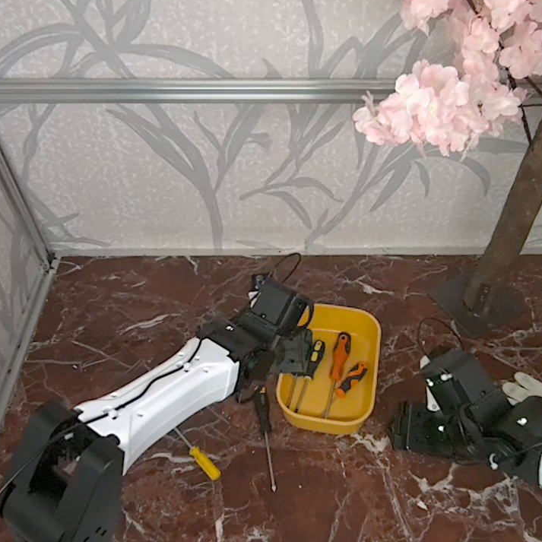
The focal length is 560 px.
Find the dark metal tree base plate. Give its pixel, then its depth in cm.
(512, 312), 112.6 cm
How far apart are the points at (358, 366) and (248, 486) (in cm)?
28.9
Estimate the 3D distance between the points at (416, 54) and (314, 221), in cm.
40.1
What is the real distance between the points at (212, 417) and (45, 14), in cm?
70.8
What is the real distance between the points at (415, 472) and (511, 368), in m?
0.292
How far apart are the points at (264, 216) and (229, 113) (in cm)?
24.5
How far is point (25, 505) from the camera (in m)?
0.484
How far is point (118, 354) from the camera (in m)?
1.065
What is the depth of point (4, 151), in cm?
104.6
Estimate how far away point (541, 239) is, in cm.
124.7
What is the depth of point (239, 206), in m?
1.178
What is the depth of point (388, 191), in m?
1.158
